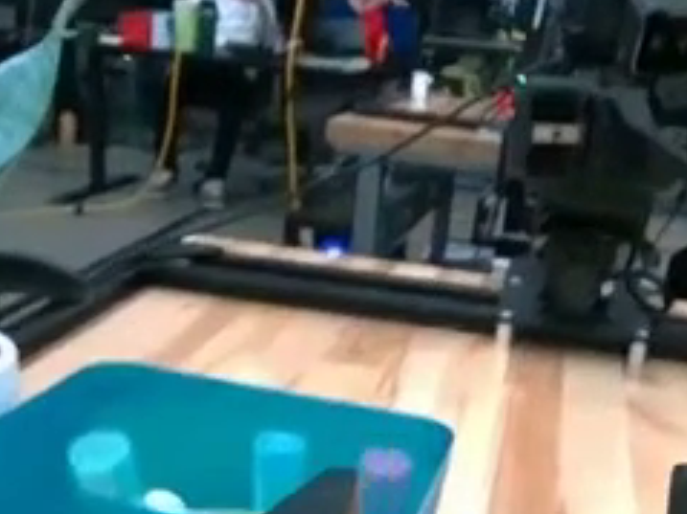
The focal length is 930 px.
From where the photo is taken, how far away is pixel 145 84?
4.533m

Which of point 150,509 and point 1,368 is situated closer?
point 150,509

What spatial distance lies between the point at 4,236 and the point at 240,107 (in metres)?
1.138

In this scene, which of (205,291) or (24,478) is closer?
(24,478)

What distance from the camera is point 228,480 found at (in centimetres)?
46.0

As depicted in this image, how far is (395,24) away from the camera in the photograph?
3.653m

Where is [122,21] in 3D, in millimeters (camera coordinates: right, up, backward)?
(-935, 1000, -4231)

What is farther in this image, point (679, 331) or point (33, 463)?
point (679, 331)

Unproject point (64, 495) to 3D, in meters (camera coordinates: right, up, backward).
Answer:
(-0.102, -0.088, -0.347)

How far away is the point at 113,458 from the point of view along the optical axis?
1.130 feet

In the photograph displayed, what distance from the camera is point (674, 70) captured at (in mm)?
571

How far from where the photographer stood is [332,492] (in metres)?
0.096

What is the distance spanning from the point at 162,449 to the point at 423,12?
11.817 feet

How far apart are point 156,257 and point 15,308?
15.1 cm

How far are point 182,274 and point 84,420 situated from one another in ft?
1.197

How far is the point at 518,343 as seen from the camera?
74.1 centimetres

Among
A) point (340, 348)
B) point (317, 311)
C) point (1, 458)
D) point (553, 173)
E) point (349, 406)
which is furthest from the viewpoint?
point (317, 311)

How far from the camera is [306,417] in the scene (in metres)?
0.441

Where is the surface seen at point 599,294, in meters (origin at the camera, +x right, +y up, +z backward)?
(0.209, -0.031, -0.745)

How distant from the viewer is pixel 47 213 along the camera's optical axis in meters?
4.375

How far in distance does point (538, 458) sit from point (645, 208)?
0.253 meters

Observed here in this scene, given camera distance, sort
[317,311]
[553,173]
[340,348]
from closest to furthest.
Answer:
[553,173], [340,348], [317,311]

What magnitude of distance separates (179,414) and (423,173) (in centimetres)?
204.1
